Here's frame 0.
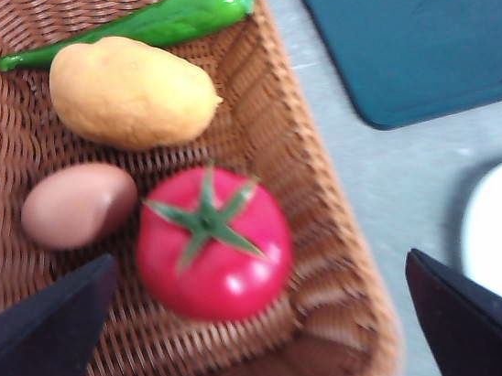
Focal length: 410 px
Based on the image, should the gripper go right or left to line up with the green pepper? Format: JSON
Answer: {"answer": "left"}
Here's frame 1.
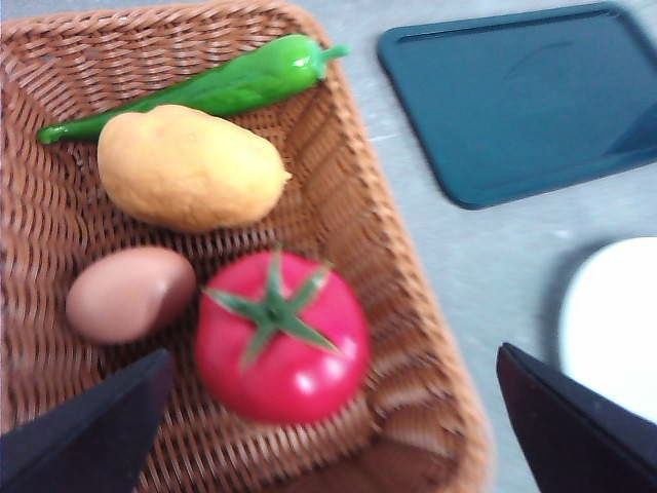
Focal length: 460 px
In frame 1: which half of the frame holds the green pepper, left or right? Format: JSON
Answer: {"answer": "left"}
